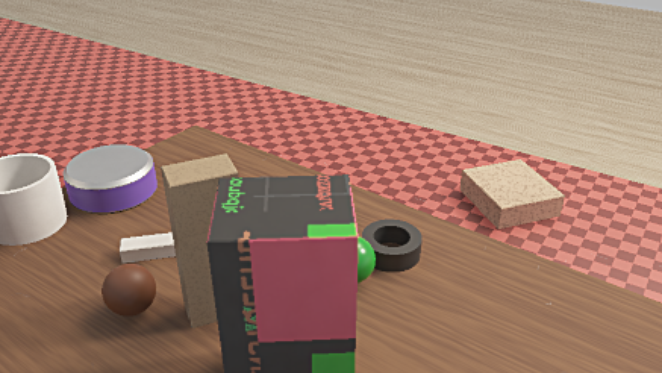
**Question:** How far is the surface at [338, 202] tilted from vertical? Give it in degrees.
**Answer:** 90 deg

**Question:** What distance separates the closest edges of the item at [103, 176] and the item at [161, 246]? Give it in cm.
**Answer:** 6.1 cm

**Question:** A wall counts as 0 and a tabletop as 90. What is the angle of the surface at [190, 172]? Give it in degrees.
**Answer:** 90 deg

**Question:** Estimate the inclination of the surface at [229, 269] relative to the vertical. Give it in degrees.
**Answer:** 0 deg

